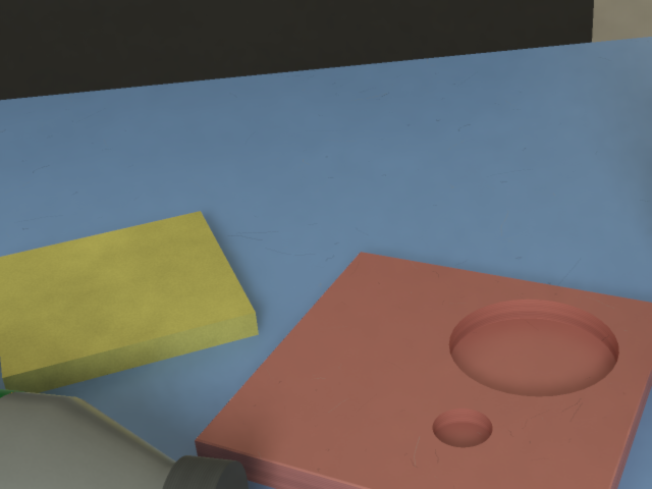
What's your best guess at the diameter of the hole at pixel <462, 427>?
0.018 meters.
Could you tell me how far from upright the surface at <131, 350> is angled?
1 degree.
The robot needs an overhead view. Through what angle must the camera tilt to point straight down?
61 degrees.
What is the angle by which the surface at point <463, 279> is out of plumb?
90 degrees.
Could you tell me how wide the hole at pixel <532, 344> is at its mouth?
0.055 meters.
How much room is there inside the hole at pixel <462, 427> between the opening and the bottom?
0.005 meters.
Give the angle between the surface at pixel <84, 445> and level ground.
24 degrees.
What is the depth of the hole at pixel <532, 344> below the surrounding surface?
0.008 meters.
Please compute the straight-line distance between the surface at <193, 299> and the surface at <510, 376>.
0.121 meters.
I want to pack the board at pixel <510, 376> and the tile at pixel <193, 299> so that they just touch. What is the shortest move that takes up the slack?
0.018 meters.
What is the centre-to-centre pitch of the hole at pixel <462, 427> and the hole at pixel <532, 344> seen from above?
0.048 meters.
